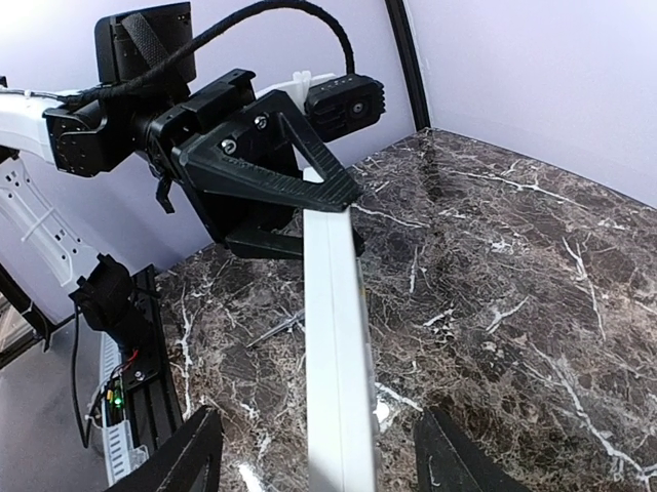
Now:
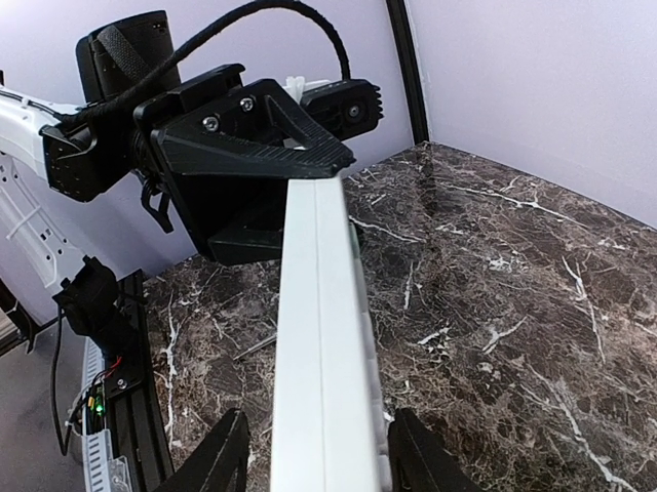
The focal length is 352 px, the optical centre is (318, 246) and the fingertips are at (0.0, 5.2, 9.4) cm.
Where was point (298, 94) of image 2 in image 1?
[304, 91]
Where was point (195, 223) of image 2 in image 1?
[212, 220]
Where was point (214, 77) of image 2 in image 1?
[227, 91]
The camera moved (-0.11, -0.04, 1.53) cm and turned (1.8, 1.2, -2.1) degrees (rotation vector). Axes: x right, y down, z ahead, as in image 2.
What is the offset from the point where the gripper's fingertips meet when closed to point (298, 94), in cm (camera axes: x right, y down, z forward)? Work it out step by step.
Match in image 1: (304, 91)
Lens distortion: small
Corrected for the turn = (304, 91) rotated by (-1.8, -1.2, 2.1) degrees = (302, 103)
Disparity in y = 103 - 94 = 9 px, too small to triangulate
Depth by eye ≈ 21.1 cm
Right of the camera ≈ -1.3 cm
Down from the camera ≈ -9.7 cm
Offset = (right, down, depth) - fingertips = (-1.3, -9.7, 21.1) - (0.0, 5.2, 9.4) = (-1.3, -14.9, 11.7) cm
Would the fingertips close on that exact spot? no
